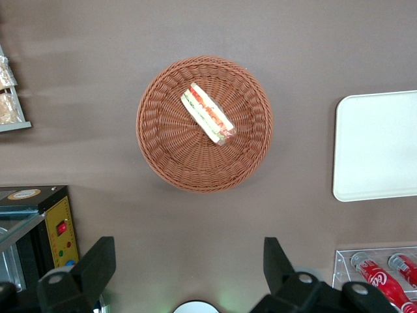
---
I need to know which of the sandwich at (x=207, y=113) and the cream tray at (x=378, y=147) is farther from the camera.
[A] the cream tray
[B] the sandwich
[A]
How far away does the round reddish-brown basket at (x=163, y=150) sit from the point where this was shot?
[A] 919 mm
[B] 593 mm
[B]
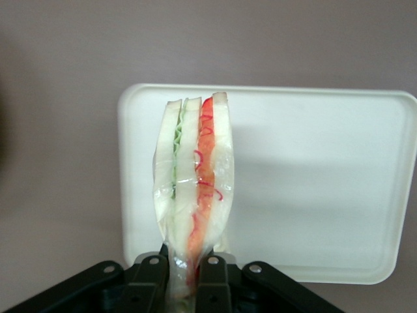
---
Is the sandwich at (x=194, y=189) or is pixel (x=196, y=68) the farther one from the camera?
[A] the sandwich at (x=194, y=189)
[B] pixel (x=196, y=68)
[B]
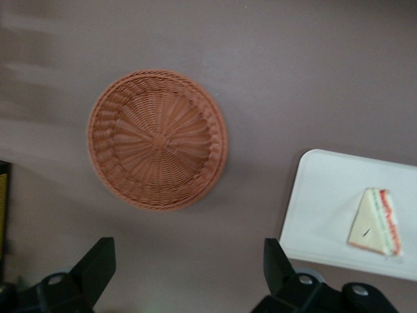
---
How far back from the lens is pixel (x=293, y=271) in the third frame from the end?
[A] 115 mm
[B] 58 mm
[A]
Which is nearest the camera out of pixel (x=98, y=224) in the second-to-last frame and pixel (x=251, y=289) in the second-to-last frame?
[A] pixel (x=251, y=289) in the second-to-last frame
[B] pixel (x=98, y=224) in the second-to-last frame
[A]
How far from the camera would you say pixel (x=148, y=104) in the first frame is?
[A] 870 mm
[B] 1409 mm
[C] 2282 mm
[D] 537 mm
[D]
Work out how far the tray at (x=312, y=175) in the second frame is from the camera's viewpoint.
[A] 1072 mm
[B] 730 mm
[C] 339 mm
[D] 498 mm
[C]
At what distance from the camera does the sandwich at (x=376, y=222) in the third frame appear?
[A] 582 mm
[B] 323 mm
[A]
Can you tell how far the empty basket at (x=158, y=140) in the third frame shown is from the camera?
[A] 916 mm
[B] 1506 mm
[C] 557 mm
[C]
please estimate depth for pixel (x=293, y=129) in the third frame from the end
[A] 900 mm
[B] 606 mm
[B]
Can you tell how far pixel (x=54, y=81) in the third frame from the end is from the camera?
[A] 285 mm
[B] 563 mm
[B]
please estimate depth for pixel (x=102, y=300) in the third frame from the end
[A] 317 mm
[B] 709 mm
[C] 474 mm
[B]
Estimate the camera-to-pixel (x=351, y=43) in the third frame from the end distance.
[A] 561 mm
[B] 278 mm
[A]
